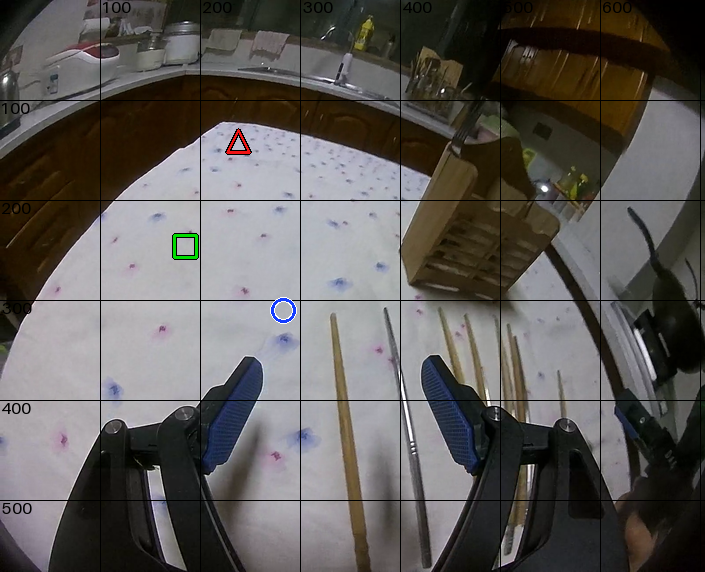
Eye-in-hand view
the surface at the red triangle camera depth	40.0 centimeters
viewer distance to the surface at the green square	21.9 centimeters
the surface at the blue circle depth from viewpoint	21.0 centimeters
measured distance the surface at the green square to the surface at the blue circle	11.2 centimeters
